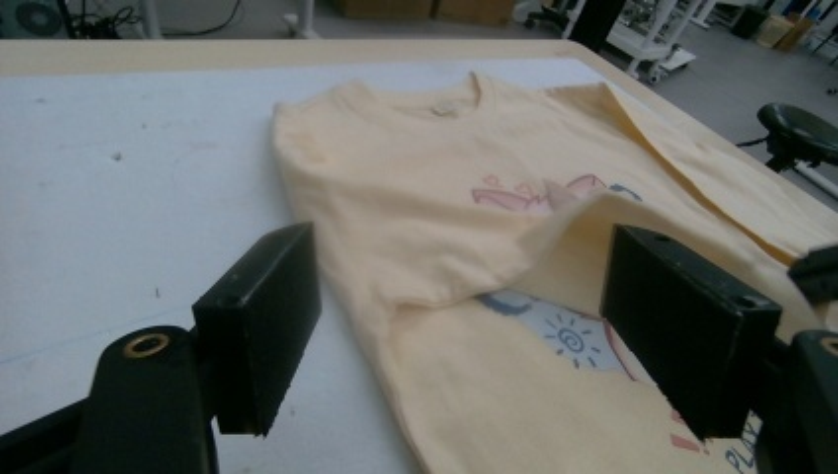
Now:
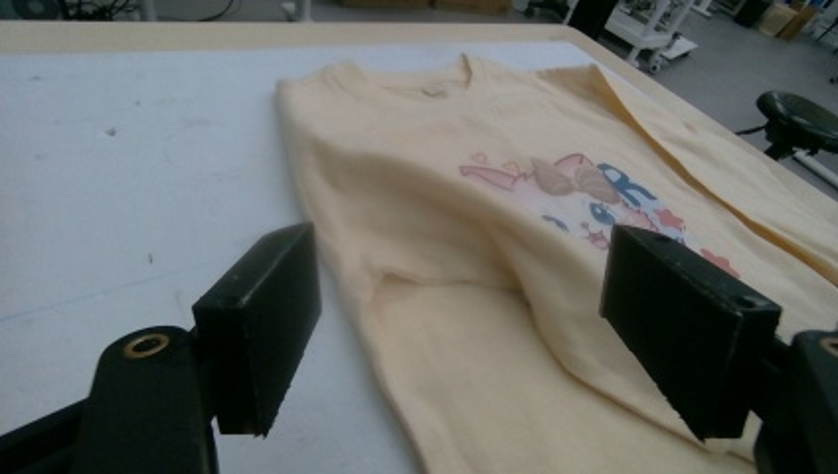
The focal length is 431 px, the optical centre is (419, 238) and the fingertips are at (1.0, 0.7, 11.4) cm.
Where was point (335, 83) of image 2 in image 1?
[343, 104]
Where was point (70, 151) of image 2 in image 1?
[74, 177]
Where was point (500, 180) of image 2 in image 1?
[513, 204]
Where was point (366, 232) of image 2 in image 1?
[375, 259]
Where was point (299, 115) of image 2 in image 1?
[306, 138]
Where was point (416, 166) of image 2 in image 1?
[430, 194]
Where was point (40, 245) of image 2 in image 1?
[43, 280]
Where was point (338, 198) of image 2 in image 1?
[347, 224]
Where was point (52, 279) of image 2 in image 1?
[55, 316]
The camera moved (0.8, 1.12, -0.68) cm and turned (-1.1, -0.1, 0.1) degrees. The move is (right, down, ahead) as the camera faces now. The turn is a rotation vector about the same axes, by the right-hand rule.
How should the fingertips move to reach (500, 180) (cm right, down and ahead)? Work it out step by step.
Match in image 1: (513, 204)
Lens distortion: small
Without the rotation = (513, 204) rotated by (1.1, 0.1, -0.1) degrees = (514, 195)
Disparity in y = 195 − 180 = 15 px
Pixels from centre = 195 − 238 = -43 px
Depth = (focal length × move down − pixels from centre × move ahead) / disparity = (431 × 1.12 − (-43) × (-0.68)) / 15 = (482.72 − 29.24) / 15 = 453.48 / 15 = 30.2 cm
Right of the camera = (x − centre x) × depth / focal length = (500 − 419) × 30.2 / 431 = 5.7 cm
Down from the camera = (y − centre y) × depth / focal length = (180 − 238) × 30.2 / 431 = -4.1 cm
From the fingertips = (right, down, depth) − fingertips = (5.7, -4.1, 30.2) − (1.0, 0.7, 11.4) = (4.7, -4.8, 18.8) cm
Between the fingers? no
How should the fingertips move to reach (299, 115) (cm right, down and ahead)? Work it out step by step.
Match in image 1: (306, 138)
Lens distortion: small
Without the rotation = (306, 138) rotated by (1.1, 0.1, -0.1) degrees = (306, 129)
Disparity in y = 129 − 115 = 14 px
Pixels from centre = 129 − 238 = -109 px
Depth = (focal length × move down − pixels from centre × move ahead) / disparity = (431 × 1.12 − (-109) × (-0.68)) / 14 = (482.72 − 74.12) / 14 = 408.6 / 14 = 29.2 cm
Right of the camera = (x − centre x) × depth / focal length = (299 − 419) × 29.2 / 431 = -8.1 cm
Down from the camera = (y − centre y) × depth / focal length = (115 − 238) × 29.2 / 431 = -8.3 cm
From the fingertips = (right, down, depth) − fingertips = (-8.1, -8.3, 29.2) − (1.0, 0.7, 11.4) = (-9.1, -9.0, 17.8) cm
Between the fingers? no
